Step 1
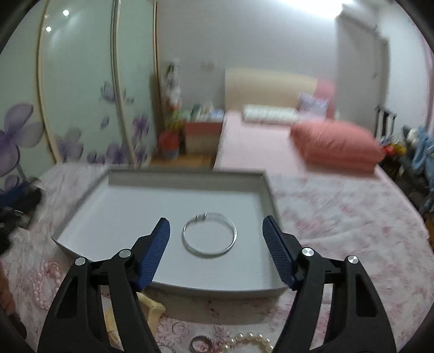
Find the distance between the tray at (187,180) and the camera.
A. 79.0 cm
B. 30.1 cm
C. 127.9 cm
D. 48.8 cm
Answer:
B
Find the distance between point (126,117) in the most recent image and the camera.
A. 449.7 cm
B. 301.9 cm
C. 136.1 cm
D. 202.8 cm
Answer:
C
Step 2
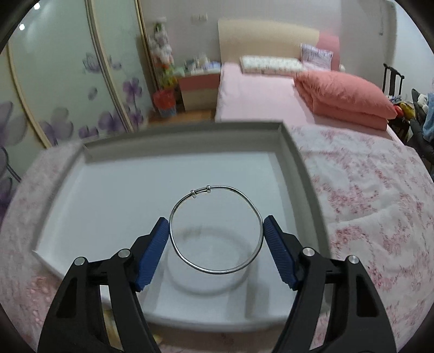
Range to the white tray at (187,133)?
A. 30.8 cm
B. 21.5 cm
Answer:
B
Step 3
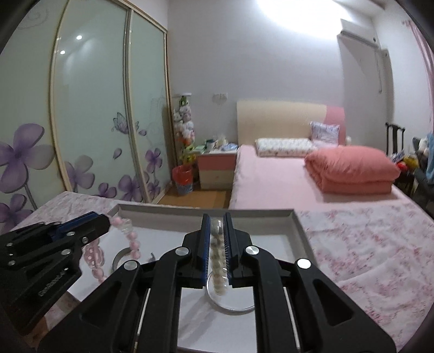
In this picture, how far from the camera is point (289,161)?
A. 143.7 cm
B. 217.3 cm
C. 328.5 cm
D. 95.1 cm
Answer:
A
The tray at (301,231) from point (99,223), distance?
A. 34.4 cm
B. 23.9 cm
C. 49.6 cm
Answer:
B
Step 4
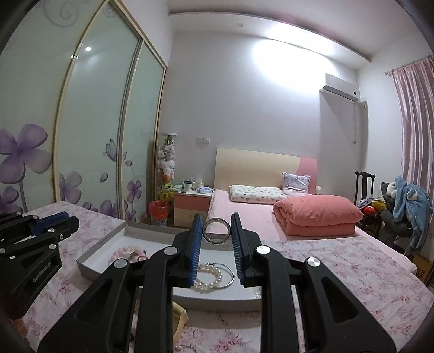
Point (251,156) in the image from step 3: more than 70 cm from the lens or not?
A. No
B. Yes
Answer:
B
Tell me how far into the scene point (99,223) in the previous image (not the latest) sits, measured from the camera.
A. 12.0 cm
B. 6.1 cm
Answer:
A
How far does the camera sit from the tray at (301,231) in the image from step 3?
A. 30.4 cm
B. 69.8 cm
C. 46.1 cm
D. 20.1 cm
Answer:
D
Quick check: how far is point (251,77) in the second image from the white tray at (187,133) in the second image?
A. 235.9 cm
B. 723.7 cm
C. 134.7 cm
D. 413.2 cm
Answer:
C
